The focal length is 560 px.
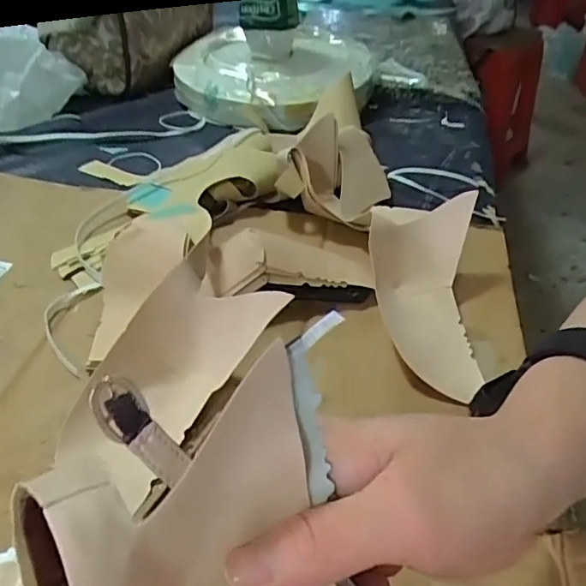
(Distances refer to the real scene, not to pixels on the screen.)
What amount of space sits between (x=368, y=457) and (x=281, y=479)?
0.092ft

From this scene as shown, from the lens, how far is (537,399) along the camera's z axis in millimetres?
201

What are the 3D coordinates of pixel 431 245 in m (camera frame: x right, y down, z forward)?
(0.098, -0.034, 0.399)

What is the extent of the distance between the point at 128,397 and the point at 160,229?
0.798 ft

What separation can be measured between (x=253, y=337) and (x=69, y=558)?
0.637 ft

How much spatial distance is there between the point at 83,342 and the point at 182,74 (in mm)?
411

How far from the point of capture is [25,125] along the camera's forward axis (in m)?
0.57

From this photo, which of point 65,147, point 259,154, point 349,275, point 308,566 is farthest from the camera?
point 65,147

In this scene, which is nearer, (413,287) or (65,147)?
(413,287)

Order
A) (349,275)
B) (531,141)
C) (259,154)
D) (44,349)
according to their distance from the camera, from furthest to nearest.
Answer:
(531,141) → (259,154) → (349,275) → (44,349)

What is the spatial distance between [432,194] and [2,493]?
404 millimetres

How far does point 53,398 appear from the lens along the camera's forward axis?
0.32 metres

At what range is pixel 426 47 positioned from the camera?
810mm

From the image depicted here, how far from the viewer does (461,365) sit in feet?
1.12

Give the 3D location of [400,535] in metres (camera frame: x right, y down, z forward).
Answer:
(0.030, 0.068, 0.158)

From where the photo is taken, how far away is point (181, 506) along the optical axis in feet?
0.51

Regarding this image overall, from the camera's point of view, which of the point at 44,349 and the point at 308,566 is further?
the point at 44,349

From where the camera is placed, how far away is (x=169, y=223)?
38.7 centimetres

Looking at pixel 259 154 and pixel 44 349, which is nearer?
pixel 44 349

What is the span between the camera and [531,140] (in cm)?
208.9

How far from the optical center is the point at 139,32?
65.8 centimetres

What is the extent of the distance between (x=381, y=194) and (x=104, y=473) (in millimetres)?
352

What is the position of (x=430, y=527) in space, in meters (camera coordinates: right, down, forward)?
(0.039, 0.066, 0.159)
